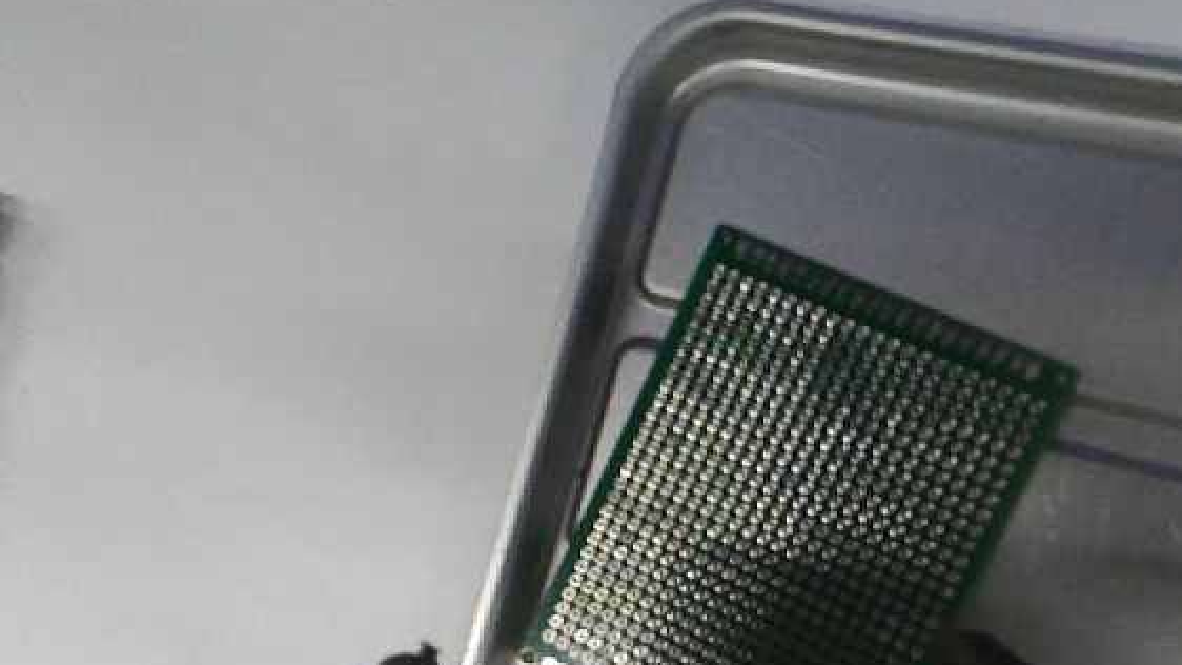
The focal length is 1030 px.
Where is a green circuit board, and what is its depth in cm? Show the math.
Position in the image: (821, 466)
Edges: (619, 442), (958, 611)
Size in the image = √((958 - 619)² + (611 - 442)²) = 379 px
Actual size ≈ 5.9 cm
Distance = focal length × actual size / size in the image = 1030 × 5.9 / 379 = 16.0 cm
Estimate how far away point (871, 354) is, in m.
0.160
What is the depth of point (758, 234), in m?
0.171
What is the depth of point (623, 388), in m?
0.175
